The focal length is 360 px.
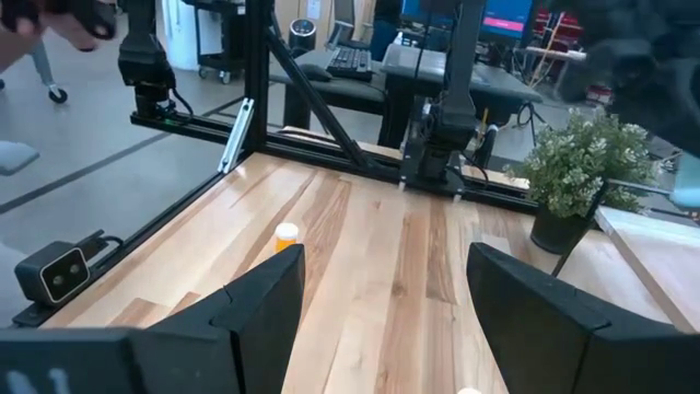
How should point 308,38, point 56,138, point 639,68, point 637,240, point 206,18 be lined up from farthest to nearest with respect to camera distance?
point 206,18
point 56,138
point 308,38
point 637,240
point 639,68

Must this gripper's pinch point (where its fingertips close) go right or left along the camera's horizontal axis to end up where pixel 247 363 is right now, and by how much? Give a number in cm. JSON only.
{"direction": "left", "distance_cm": 3.0}

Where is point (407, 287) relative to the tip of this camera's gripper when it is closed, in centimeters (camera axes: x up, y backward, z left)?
(-9.4, -34.4, -5.9)

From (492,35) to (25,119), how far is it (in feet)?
10.30

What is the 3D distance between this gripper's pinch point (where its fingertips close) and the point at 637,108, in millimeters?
309

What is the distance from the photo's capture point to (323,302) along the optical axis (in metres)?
0.41

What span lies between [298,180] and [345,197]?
96 millimetres

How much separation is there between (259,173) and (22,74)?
3983mm

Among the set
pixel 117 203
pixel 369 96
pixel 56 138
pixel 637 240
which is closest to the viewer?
pixel 637 240

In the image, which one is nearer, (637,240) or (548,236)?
(637,240)

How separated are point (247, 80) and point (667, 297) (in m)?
0.65

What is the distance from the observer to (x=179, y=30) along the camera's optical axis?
351.7 cm

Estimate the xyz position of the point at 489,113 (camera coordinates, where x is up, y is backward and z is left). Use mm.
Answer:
(243, -1004, -387)

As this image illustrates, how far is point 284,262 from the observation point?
91 mm

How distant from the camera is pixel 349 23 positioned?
179.15 inches

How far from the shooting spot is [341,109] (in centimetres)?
108.1

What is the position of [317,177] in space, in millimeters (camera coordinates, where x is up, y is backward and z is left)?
(40, -671, 67)

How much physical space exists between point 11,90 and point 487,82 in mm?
3737

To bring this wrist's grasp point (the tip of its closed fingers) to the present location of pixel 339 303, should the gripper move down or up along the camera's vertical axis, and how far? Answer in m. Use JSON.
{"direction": "down", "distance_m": 0.103}

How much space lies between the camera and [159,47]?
26.70 inches

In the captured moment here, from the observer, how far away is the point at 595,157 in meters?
0.46

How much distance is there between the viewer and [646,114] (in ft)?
0.96

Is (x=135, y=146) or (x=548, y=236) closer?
(x=548, y=236)

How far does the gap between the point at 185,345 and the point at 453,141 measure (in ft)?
2.07

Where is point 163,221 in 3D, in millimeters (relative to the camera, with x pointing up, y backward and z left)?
(-31, -485, 261)

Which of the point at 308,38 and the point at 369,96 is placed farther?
the point at 308,38

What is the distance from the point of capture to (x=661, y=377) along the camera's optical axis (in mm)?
46
